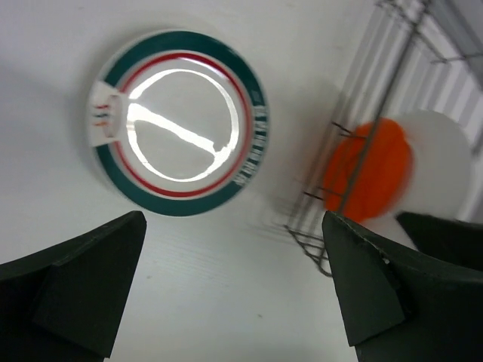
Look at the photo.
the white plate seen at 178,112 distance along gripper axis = 0.18 meters
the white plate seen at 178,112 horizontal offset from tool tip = 0.06 meters left
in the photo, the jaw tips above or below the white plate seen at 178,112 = below
